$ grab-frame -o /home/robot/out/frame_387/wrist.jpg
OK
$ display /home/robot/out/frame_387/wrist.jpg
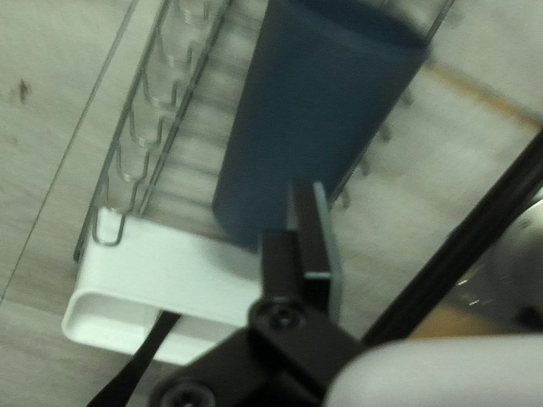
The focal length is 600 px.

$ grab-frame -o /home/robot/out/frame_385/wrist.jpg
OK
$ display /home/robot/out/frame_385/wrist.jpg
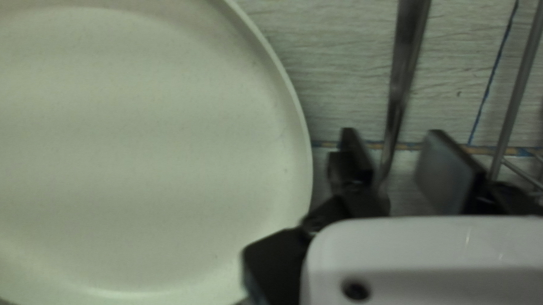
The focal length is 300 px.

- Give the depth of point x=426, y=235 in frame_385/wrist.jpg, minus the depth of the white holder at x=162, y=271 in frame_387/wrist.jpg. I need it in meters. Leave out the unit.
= -0.378
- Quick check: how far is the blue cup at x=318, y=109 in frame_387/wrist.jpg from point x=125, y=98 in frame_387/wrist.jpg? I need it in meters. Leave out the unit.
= 0.152
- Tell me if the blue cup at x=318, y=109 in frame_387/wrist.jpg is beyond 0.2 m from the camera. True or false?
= True
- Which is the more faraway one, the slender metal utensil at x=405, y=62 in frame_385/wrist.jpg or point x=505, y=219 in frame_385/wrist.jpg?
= slender metal utensil at x=405, y=62 in frame_385/wrist.jpg
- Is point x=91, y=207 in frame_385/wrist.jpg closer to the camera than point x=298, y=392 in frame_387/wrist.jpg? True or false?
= False
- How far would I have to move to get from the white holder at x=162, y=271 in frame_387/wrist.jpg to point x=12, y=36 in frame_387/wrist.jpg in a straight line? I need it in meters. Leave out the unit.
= 0.194
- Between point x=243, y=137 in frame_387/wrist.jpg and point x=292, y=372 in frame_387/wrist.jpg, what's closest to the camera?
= point x=292, y=372 in frame_387/wrist.jpg
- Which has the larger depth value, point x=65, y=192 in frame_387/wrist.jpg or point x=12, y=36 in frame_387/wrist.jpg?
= point x=65, y=192 in frame_387/wrist.jpg
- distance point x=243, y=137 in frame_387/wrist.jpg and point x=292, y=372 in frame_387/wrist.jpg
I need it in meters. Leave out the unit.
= 0.286
